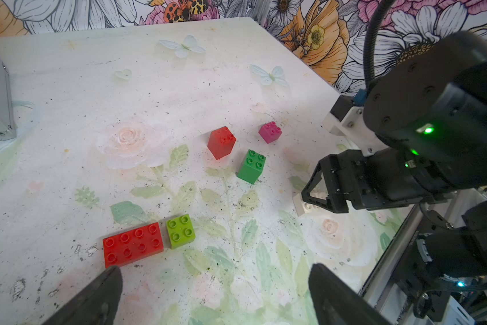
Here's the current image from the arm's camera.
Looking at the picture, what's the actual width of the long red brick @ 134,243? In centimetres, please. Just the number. 3.4
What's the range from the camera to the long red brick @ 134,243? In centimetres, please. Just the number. 22.6
